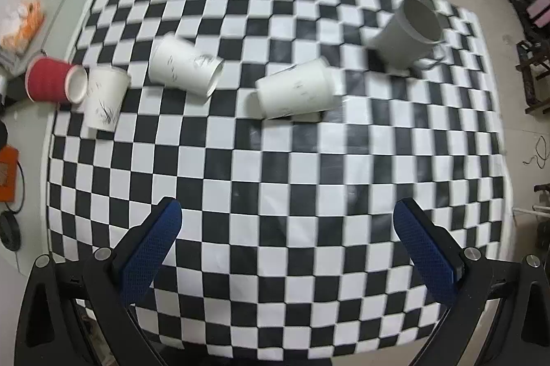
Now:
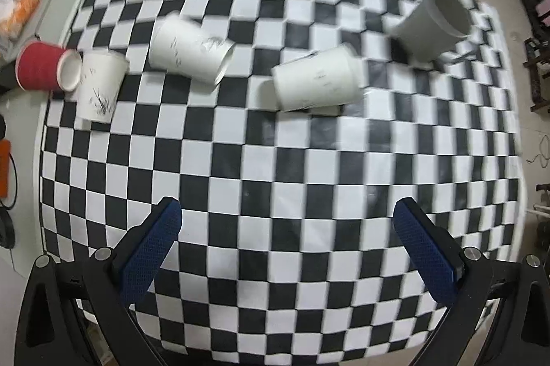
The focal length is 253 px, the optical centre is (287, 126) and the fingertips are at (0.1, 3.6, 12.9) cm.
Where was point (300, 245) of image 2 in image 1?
[286, 240]
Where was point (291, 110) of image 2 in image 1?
[274, 117]
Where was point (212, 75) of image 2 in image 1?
[204, 88]
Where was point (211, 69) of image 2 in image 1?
[203, 83]
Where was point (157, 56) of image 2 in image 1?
[155, 72]
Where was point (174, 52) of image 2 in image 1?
[171, 68]
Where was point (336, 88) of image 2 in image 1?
[312, 96]
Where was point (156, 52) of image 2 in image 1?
[154, 68]
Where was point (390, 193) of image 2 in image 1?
[370, 191]
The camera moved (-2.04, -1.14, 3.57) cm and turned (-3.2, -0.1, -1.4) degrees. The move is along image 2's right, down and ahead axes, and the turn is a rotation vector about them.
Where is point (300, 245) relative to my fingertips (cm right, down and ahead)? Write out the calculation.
Same point in image 1: (286, 240)
Lens distortion: small
Corrected for the turn = (286, 240) rotated by (3.2, 0.1, 1.4) degrees = (284, 223)
Parallax in y = 223 - 245 = -22 px
Pixels from centre = 223 - 126 = 97 px
Depth = (focal length * move down - pixels from centre * move ahead) / parallax = (253 * (-1.14) - 97 * 3.57) / (-22) = (-288.42 - 346.29) / (-22) = -634.71 / (-22) = 28.9 cm
Right of the camera ~ 1.5 cm
Down from the camera ~ 14.7 cm
Offset = (right, down, depth) - fingertips = (1.5, 14.7, 28.9) - (0.1, 3.6, 12.9) = (1.4, 11.1, 16.0) cm
Between the fingers? no
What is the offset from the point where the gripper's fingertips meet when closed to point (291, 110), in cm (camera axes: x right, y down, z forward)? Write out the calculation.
Same point in image 1: (274, 117)
Lens distortion: small
Corrected for the turn = (274, 117) rotated by (3.2, 0.1, 1.4) degrees = (275, 103)
Parallax in x = 275 - 291 = -16 px
Pixels from centre = 275 - 287 = -12 px
Depth = (focal length * move right - pixels from centre * move ahead) / parallax = (253 * (-2.04) - (-12) * 3.57) / (-16) = (-516.12 - (-42.84)) / (-16) = -473.28 / (-16) = 29.6 cm
Right of the camera = (x - centre x) * depth / focal length = (291 - 287) * 29.6 / 253 = 0.5 cm
Down from the camera = (y - centre y) * depth / focal length = (110 - 126) * 29.6 / 253 = -1.9 cm
Offset = (right, down, depth) - fingertips = (0.5, -1.9, 29.6) - (0.1, 3.6, 12.9) = (0.4, -5.5, 16.7) cm
Between the fingers? no
